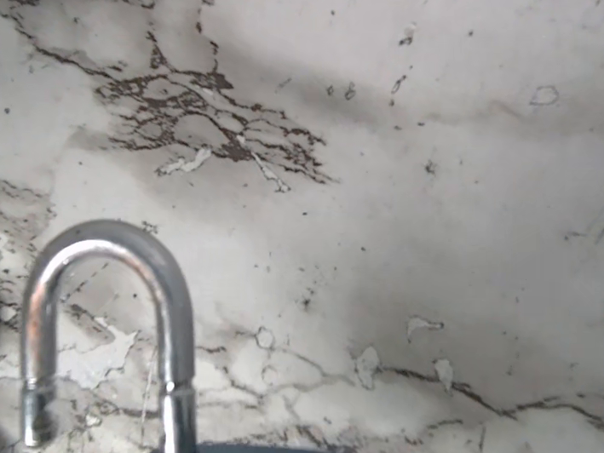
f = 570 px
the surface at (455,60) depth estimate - 5.7 inches
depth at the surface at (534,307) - 5.5 inches
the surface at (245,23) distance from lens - 6.0 inches
